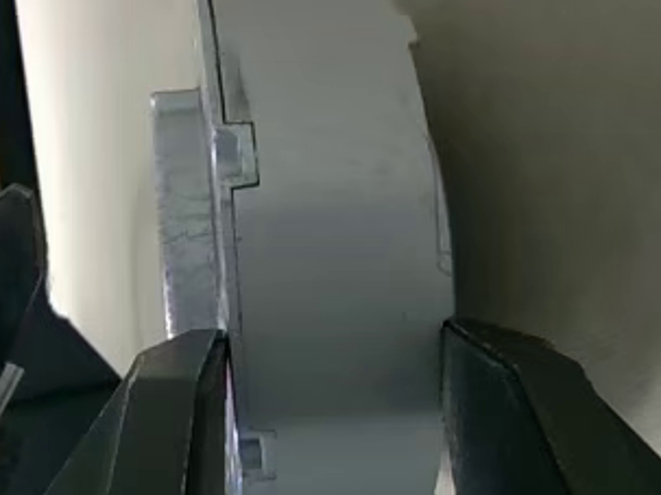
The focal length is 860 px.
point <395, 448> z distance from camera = 0.103 meters.
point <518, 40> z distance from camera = 0.122 meters.
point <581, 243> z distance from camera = 0.117 meters.
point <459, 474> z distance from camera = 0.094 meters.
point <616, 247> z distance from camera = 0.112 meters.
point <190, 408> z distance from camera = 0.076 meters.
